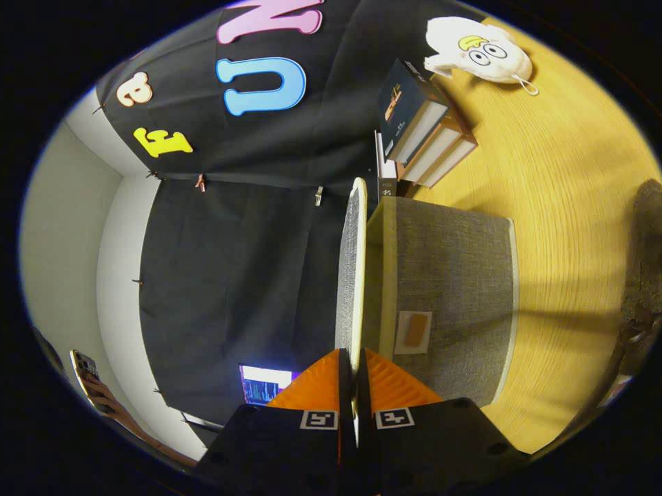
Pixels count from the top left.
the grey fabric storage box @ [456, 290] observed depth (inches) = 6.8
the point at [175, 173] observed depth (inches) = 44.7
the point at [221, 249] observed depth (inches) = 43.4
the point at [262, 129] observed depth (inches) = 30.6
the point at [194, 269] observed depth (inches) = 42.4
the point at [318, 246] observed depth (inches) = 43.4
